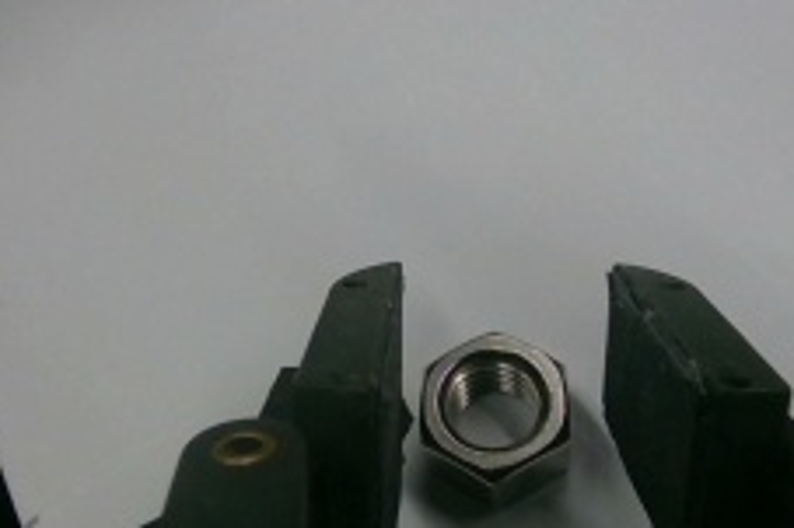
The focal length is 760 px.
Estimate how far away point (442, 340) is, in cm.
12.7
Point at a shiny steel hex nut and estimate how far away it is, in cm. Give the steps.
Position in the image: (491, 365)
Edge pixels: (494, 333), (494, 501)
Span in the image = 501 - 333 = 168 px
Real span ≈ 2.3 cm
Depth = focal length × real span / span in the image = 760 × 2.3 / 168 = 10.4 cm
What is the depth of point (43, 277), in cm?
14.5
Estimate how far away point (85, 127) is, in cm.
16.8
